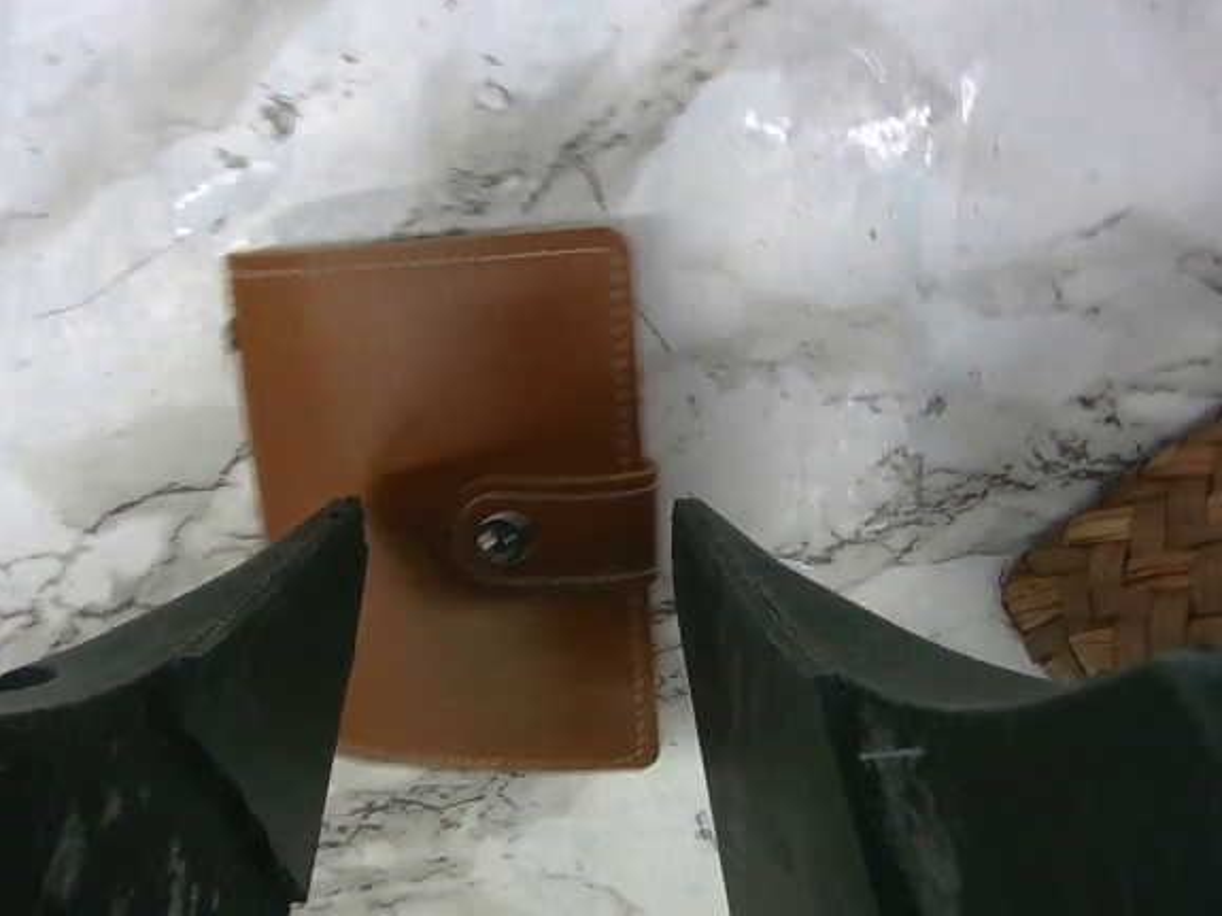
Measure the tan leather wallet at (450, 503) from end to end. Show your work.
Physical span ≈ 10.1 cm
Edge pixels: (432, 240), (469, 765)
Apparent span = √((469 - 432)² + (765 - 240)²) = 526 px
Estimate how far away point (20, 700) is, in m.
0.066
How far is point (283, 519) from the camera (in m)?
0.164
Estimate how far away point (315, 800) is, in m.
0.120
